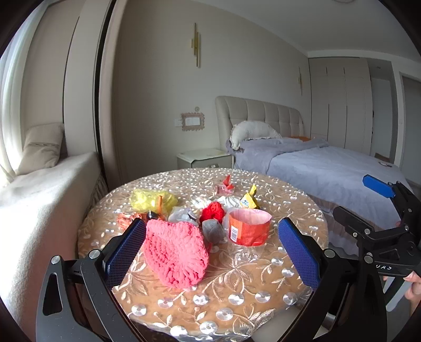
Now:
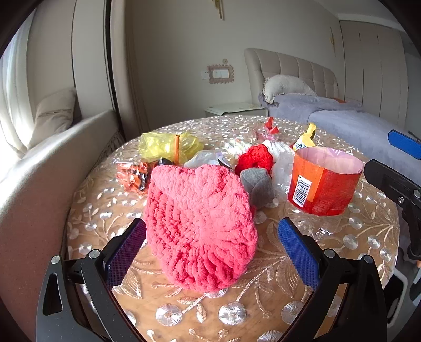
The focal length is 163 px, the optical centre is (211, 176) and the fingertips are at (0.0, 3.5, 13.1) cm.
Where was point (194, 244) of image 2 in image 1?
[176, 263]
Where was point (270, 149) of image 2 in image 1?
[225, 203]
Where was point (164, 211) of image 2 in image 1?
[155, 246]
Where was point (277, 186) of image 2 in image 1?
[225, 230]
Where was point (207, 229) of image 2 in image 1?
[184, 254]
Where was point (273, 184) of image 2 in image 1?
[222, 229]
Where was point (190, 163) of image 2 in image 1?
[171, 217]
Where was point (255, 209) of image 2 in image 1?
[212, 244]
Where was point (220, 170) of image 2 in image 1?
[189, 225]
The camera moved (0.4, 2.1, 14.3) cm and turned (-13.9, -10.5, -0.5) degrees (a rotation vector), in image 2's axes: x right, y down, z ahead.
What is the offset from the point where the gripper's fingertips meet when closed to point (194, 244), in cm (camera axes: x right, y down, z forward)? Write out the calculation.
Match in image 1: (176, 263)
Lens distortion: too large to triangulate
Estimated depth ≈ 15.4 cm
Right of the camera ≈ -1.8 cm
Down from the camera ≈ 6.9 cm
Offset = (right, down, depth) - fingertips = (-1.8, 6.9, 15.4) - (0.0, 3.5, 13.1) = (-1.8, 3.4, 2.3) cm
If I closed now, would that point be between the fingertips? no
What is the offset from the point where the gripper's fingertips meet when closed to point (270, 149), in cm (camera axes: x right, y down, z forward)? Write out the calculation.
Match in image 1: (225, 203)
Lens distortion: too large to triangulate
Estimated depth ≈ 30.9 cm
Right of the camera ≈ 12.0 cm
Down from the camera ≈ -5.4 cm
Offset = (right, down, depth) - fingertips = (12.0, -5.4, 30.9) - (0.0, 3.5, 13.1) = (12.0, -8.9, 17.8) cm
If I closed now, would that point be between the fingertips? no
